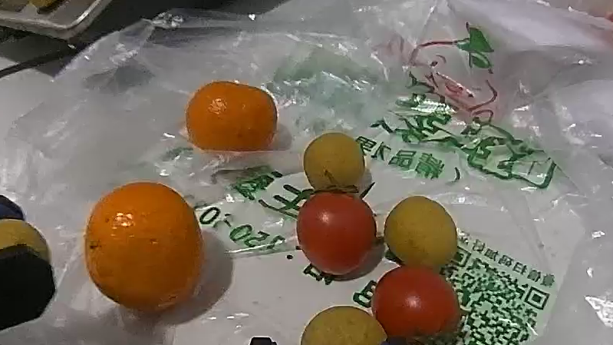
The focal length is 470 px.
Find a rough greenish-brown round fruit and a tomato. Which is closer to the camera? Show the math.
Rough greenish-brown round fruit: pixel (341, 342), depth ≈ 12.9 cm
Tomato: pixel (336, 227), depth ≈ 15.9 cm
Compare the depths: 12.9 < 15.9
Answer: rough greenish-brown round fruit
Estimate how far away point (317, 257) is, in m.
0.16
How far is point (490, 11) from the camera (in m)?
0.20
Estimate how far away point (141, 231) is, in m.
0.14
